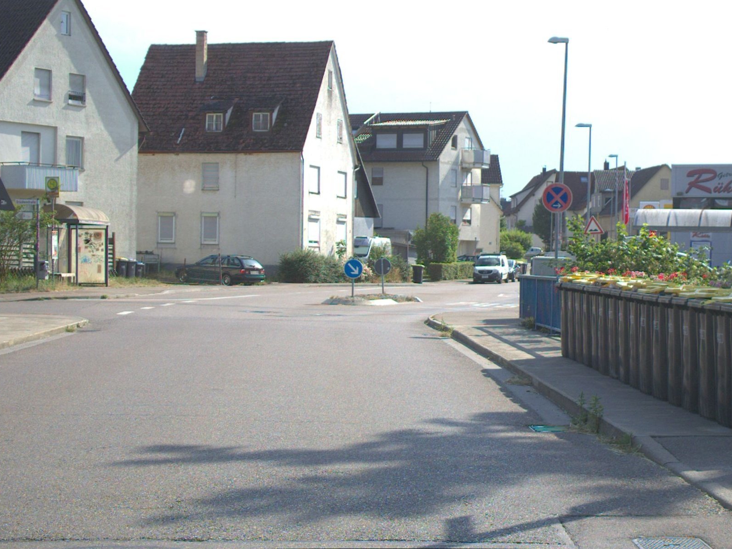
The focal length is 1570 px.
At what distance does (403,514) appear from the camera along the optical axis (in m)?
9.24

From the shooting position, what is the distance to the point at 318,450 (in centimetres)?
1186

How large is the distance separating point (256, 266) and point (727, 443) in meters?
62.2

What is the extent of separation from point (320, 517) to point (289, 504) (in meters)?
0.43

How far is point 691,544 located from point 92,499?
360 centimetres

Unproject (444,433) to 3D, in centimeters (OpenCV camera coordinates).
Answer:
(67, 135, 1340)

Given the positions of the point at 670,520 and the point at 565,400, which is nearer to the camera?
the point at 670,520

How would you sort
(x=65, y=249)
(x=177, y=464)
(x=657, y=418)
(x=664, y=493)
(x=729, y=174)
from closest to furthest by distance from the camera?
(x=664, y=493)
(x=177, y=464)
(x=657, y=418)
(x=65, y=249)
(x=729, y=174)

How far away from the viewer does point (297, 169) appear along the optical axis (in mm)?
79936

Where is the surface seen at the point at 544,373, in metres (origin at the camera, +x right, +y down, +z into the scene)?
(2.12, 1.17, 18.59)

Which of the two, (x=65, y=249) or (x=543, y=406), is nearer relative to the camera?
(x=543, y=406)

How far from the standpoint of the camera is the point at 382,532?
342 inches

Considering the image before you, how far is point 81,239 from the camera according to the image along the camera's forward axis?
5420cm

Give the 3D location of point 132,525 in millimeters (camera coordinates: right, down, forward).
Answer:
(-1306, 1393, 8785)

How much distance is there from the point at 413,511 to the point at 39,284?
3829 cm

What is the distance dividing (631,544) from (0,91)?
5523cm

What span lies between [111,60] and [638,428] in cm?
5572

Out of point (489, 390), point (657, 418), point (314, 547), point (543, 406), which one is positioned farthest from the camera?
point (489, 390)

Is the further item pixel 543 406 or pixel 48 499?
pixel 543 406

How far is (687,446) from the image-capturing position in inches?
467

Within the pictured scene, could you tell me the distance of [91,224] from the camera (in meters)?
54.4

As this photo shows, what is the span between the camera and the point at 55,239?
4723cm

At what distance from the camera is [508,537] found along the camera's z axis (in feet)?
28.0
